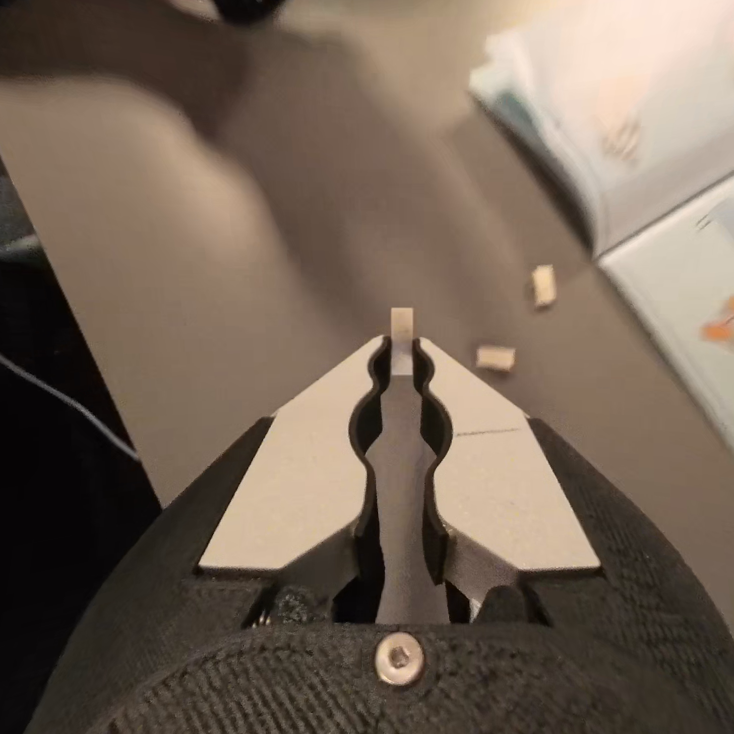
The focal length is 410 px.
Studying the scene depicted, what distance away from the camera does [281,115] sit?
222 millimetres

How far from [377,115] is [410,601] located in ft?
0.79

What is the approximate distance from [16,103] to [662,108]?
32.3 cm

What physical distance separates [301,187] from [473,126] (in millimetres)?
99

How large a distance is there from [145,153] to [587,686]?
264 millimetres

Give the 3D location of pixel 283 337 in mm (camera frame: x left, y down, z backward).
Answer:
(38, -14, -199)

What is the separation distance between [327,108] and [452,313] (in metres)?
0.13

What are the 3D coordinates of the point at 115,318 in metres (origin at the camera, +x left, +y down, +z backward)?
(0.115, -0.023, -0.202)

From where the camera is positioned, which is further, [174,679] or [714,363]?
[714,363]

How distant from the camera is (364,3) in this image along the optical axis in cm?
23.5

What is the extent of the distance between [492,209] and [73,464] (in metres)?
0.28

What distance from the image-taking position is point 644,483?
18.0cm

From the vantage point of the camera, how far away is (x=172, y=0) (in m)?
0.24

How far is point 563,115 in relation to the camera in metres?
0.19

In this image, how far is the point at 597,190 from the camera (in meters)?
0.19

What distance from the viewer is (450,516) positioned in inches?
2.78

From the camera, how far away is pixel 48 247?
21.0 cm

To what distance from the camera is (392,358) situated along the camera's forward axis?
0.490 ft

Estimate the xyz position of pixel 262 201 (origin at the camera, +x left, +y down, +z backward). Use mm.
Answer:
(50, -83, -213)
